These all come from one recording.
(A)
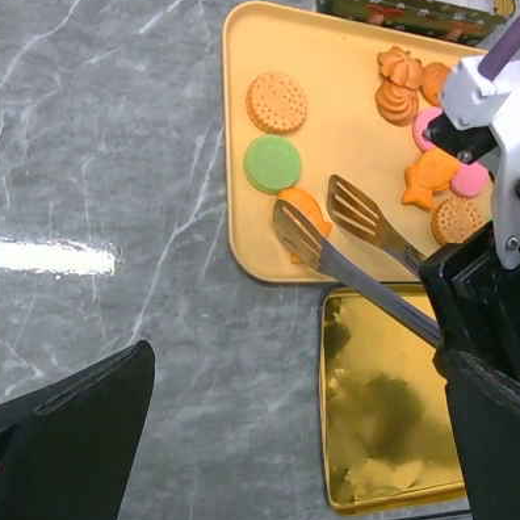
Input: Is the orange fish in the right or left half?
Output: Right
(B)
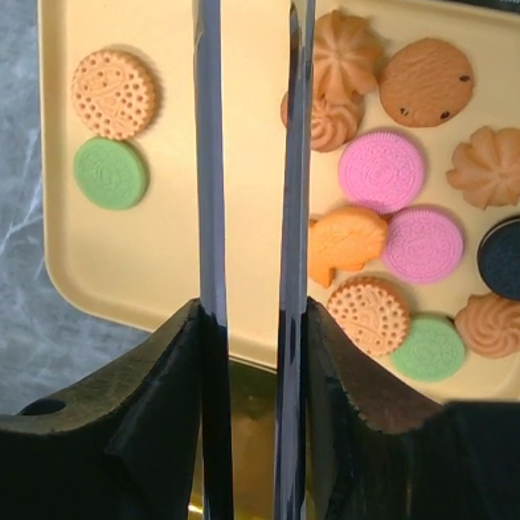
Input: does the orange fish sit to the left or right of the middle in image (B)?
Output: Right
